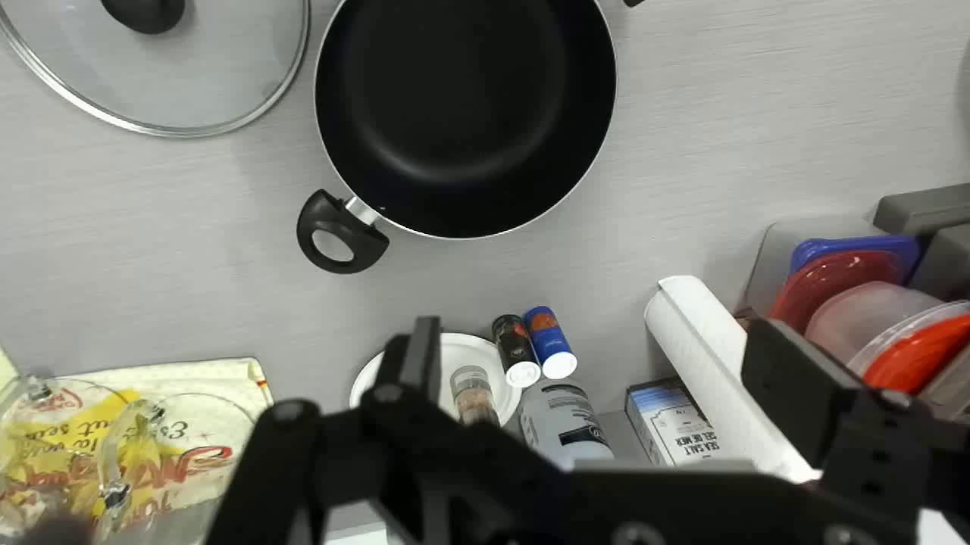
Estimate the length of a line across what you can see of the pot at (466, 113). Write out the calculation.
Physical span ~ 23.8 cm
Edge pixels: (320, 137), (605, 137)
Span in pixels = 605 - 320 = 285 px
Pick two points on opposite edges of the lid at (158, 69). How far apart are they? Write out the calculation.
Physical span ~ 21.9 cm
Edge pixels: (29, 69), (299, 69)
Span in pixels = 299 - 29 = 270 px
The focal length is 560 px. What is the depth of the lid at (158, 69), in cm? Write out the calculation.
Distance from the camera = focal length * physical span / span in pixels = 560 * 21.9 / 270 = 45.4 cm
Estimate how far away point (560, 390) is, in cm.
73.6
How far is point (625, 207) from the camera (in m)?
0.63
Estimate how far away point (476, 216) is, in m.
0.52
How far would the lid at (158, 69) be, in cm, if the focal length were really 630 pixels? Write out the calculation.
Distance from the camera = focal length * physical span / span in pixels = 630 * 21.9 / 270 = 51.1 cm
